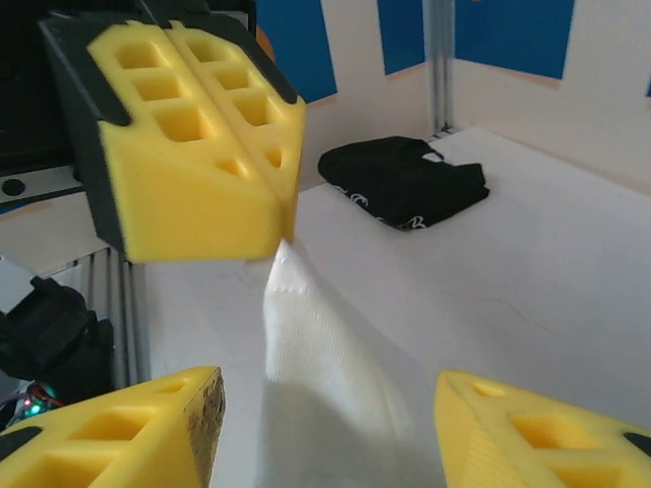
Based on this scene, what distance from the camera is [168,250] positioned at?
0.091m

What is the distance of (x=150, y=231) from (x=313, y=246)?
20.76 inches

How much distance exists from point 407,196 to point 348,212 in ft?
0.395

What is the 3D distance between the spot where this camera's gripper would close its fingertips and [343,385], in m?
0.005

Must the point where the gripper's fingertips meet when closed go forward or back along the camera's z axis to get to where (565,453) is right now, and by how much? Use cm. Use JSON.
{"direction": "back", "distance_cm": 3.5}

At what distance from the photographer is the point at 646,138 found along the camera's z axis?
1.757ft

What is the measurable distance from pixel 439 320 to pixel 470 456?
0.404m

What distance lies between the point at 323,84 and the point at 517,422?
75.8 cm

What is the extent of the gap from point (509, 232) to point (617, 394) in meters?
0.249

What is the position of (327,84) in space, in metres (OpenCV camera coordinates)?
(0.007, -0.301, 0.753)

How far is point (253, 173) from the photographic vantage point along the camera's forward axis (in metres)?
0.085

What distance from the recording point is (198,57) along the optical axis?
106 millimetres

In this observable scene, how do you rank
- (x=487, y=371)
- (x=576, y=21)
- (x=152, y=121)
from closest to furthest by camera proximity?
(x=152, y=121) → (x=487, y=371) → (x=576, y=21)

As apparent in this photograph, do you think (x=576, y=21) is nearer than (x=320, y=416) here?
No

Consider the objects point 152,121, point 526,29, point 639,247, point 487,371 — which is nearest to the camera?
point 152,121

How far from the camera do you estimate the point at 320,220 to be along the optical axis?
670mm

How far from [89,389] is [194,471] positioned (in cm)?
47.2

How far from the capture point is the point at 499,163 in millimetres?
696

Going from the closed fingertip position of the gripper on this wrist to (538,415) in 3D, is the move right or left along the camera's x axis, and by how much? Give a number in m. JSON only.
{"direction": "right", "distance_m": 0.037}

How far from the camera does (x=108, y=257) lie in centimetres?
70.9

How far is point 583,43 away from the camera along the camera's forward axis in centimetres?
56.1

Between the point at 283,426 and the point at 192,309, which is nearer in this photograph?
the point at 283,426

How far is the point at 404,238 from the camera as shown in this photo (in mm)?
588

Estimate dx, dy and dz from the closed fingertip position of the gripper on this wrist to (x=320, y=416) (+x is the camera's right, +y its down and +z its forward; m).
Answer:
(-0.002, 0.010, 0.006)

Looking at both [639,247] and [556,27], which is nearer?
[639,247]

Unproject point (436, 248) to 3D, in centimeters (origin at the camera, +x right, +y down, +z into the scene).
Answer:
(15.8, 0.6, 55.7)

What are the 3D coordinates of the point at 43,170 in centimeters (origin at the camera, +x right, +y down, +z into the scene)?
(-8.9, -2.3, 12.5)
